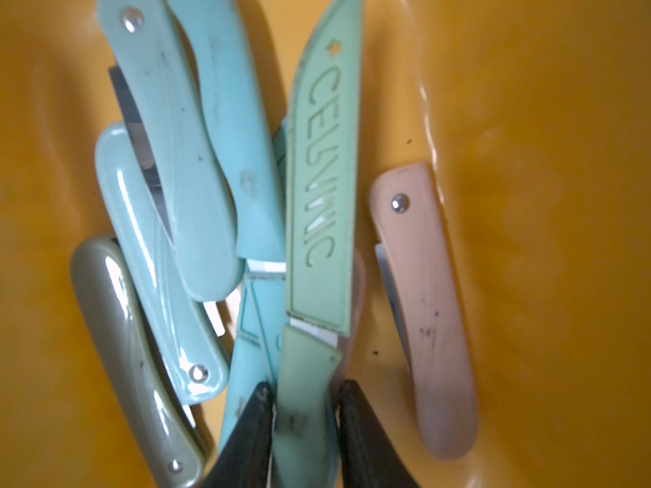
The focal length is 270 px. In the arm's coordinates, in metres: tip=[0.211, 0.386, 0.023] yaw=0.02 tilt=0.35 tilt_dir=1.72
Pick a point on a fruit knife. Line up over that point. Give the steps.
Fruit knife: at (320, 189)
Going straight down, the gripper lands at: (300, 398)
Gap right in the picture ≈ 0.005 m
Gap up in the picture ≈ 0.066 m
Picture right, in the arm's axes = (cos(yaw), sin(yaw)) = (cos(0.02), sin(0.02)) = (1.000, 0.020)
Picture up, in the arm's axes = (-sin(yaw), cos(yaw)) = (-0.020, 1.000)
Move = gap right × picture right + gap up × picture up = 0.005 × (1.000, 0.020) + 0.066 × (-0.020, 1.000) = (0.004, 0.066) m
Goal = tip + move = (0.211, 0.386) + (0.004, 0.066) = (0.215, 0.452) m
Distance to move = √(0.004² + 0.066²) = 0.066 m
Already lined up (within 0.02 m)? 0.066 ≥ 0.02, so no
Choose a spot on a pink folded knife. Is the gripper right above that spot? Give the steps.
Pink folded knife: at (427, 304)
Going straight down, the gripper lands at: (300, 398)
Gap right in the picture ≈ 0.042 m
Gap up in the picture ≈ 0.032 m
Picture right, in the arm's axes = (cos(yaw), sin(yaw)) = (cos(0.02), sin(0.02)) = (1.000, 0.020)
Picture up, in the arm's axes = (-sin(yaw), cos(yaw)) = (-0.020, 1.000)
Move = gap right × picture right + gap up × picture up = 0.042 × (1.000, 0.020) + 0.032 × (-0.020, 1.000) = (0.041, 0.033) m
Goal = tip + move = (0.211, 0.386) + (0.041, 0.033) = (0.252, 0.419) m
Distance to move = √(0.041² + 0.033²) = 0.053 m
Lined up (within 0.02 m)? 0.053 ≥ 0.02, so no
